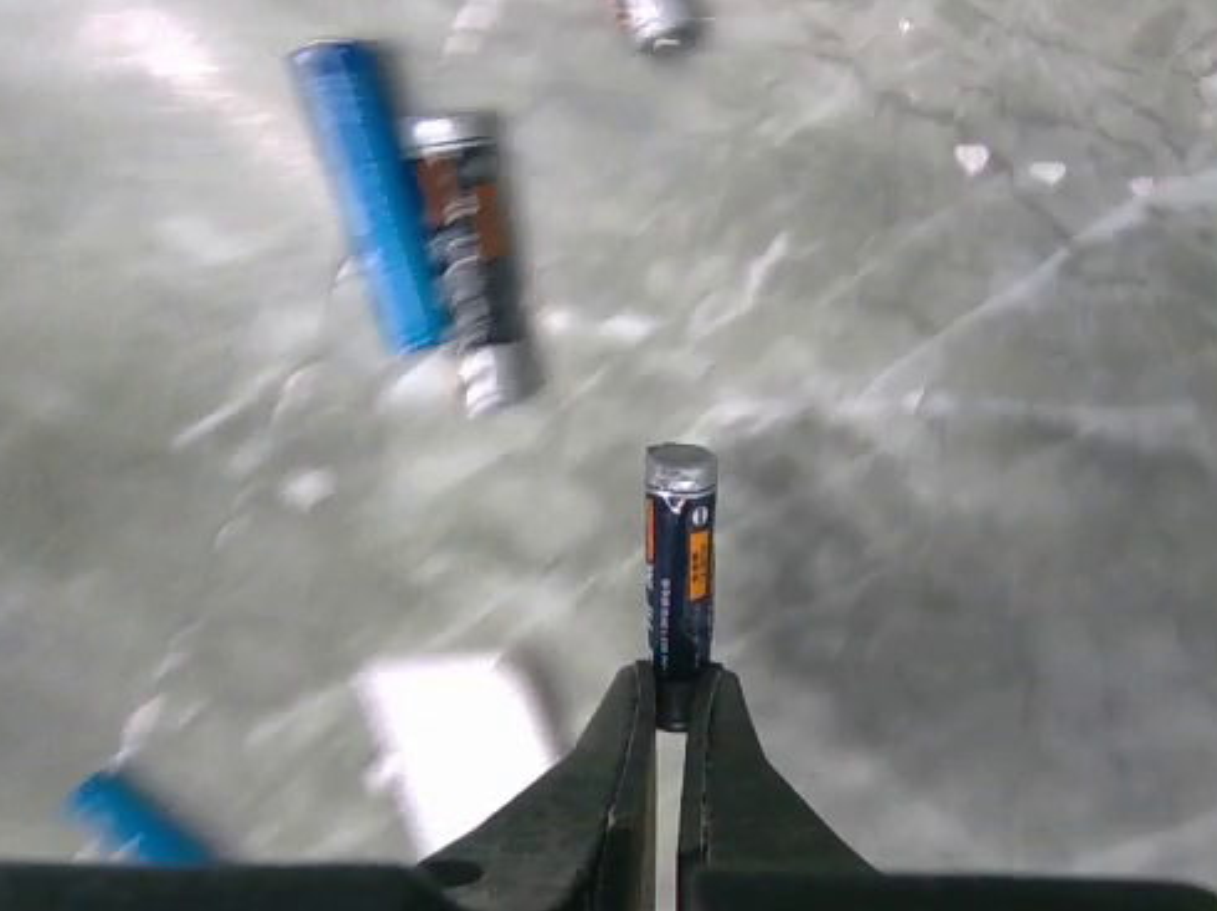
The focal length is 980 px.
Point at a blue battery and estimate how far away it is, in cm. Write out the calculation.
Position in the image: (339, 75)
Edge pixels: (341, 205), (412, 181)
Apparent size = sqrt((412 - 341)**2 + (205 - 181)**2) = 75 px
Actual size ~ 1.1 cm
Depth = focal length * actual size / apparent size = 980 * 1.1 / 75 = 14.4 cm
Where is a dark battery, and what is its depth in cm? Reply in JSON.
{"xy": [681, 472], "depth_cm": 12.5}
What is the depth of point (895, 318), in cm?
14.6
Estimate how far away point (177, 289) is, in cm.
15.8
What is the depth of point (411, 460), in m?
0.166
